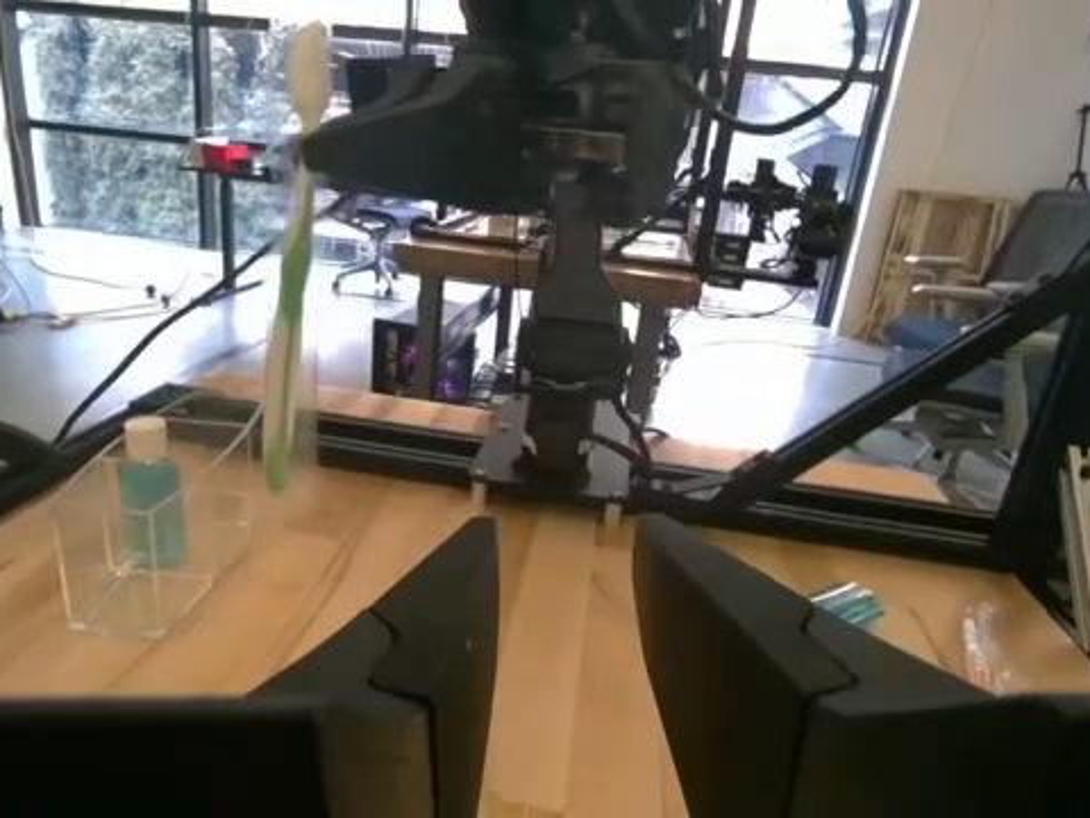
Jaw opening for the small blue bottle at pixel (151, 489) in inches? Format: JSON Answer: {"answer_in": 1.3}
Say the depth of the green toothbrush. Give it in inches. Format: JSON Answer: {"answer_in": 10.1}
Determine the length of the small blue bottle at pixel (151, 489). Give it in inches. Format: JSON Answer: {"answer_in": 3.7}
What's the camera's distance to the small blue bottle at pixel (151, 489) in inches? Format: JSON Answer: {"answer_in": 16.8}
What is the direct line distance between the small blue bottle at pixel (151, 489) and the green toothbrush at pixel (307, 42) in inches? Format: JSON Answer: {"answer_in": 11.0}
